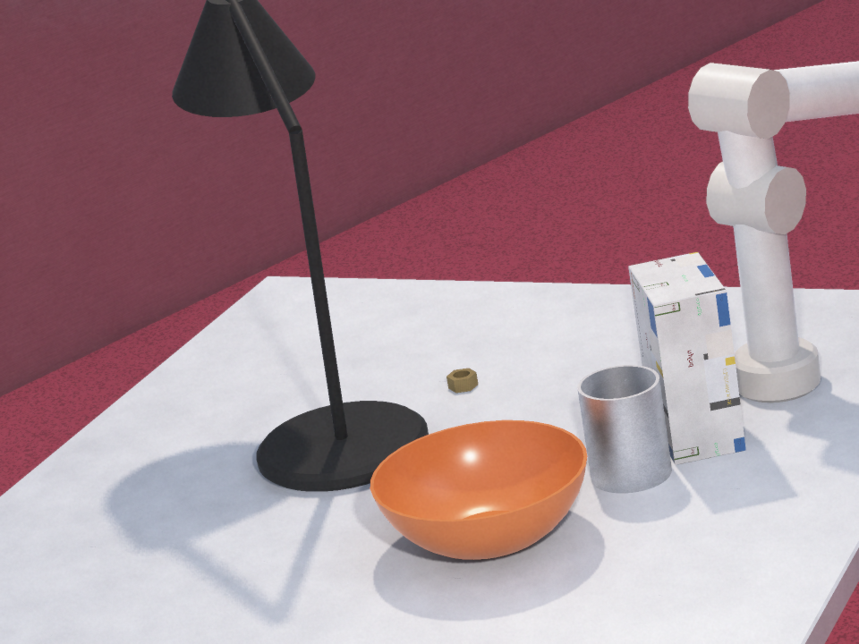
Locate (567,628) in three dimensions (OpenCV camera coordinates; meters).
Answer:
(0.108, 0.239, 1.833)

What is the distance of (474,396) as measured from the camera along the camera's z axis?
7.430 feet

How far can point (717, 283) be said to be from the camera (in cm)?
202.2

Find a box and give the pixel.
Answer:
(690, 354)

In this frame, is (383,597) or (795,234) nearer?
(383,597)

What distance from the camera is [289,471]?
213.3 centimetres

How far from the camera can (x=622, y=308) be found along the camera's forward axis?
2408mm

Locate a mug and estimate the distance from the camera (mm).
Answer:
(625, 428), 2003 mm

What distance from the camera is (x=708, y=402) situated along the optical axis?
6.703ft

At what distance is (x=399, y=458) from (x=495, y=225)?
323.7 centimetres

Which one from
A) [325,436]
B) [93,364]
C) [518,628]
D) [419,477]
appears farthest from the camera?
[93,364]

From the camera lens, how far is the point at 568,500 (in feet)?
6.322

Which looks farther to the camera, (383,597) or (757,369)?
(757,369)

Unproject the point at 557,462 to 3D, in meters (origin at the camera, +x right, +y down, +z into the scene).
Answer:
(0.110, 0.121, 2.018)

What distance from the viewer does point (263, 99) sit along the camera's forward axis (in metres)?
2.137

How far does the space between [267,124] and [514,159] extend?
74.5cm

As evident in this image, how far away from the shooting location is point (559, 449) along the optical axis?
2.018 metres

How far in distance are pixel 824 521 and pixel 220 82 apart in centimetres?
67.3

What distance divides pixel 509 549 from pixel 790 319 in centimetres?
38.4
